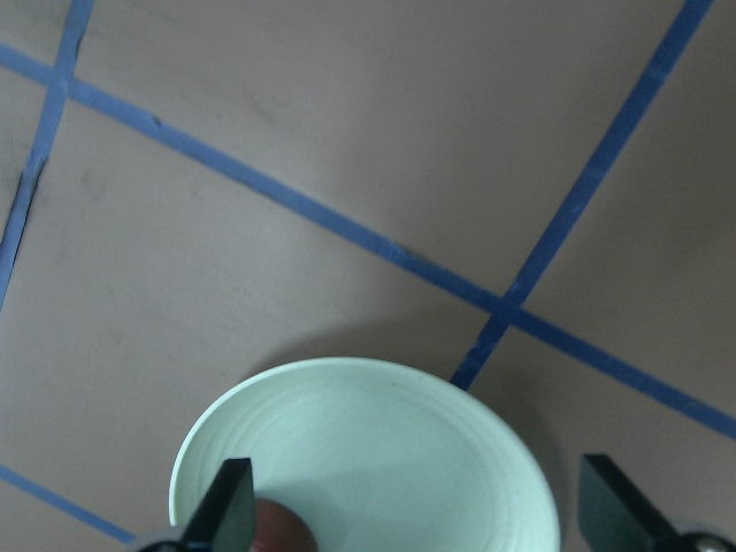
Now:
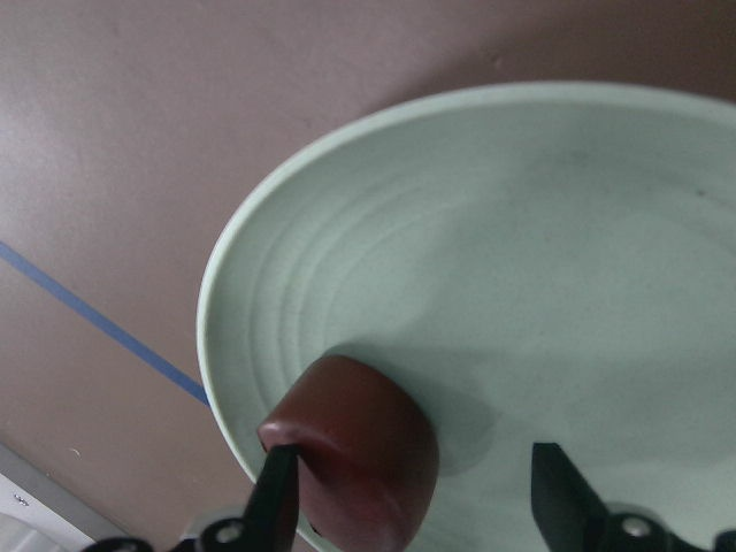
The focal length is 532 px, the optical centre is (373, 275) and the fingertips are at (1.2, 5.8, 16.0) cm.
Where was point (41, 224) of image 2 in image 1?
[32, 447]
